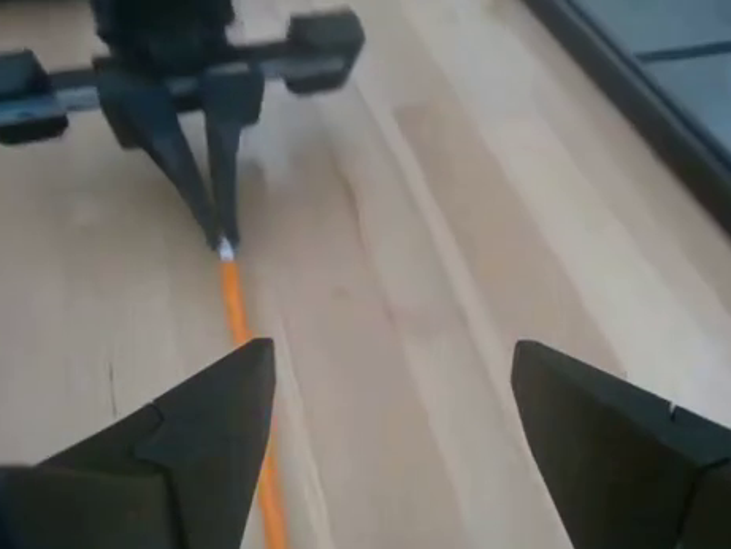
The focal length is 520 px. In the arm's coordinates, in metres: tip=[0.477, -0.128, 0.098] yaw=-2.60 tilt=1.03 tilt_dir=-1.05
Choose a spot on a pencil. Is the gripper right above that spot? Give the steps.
Pencil: at (243, 324)
Where the gripper would land: (368, 512)
Offset right in the image ≈ -0.056 m
Offset up in the image ≈ 0.078 m
Image right, in the arm's axes = (cos(yaw), sin(yaw)) = (cos(-2.60), sin(-2.60)) = (-0.857, -0.516)
Image up, in the arm's axes = (-sin(yaw), cos(yaw)) = (0.516, -0.857)
Move = offset right * image right + offset up * image up = -0.056 * (-0.857, -0.516) + 0.078 * (0.516, -0.857) = (0.088, -0.038) m
New position = tip + move = (0.477, -0.128) + (0.088, -0.038) = (0.565, -0.166) m
Length of the move = sqrt(0.088^2 + (-0.038)^2) = 0.096 m
Lined up (within 0.02 m)? 0.096 >= 0.02, so no
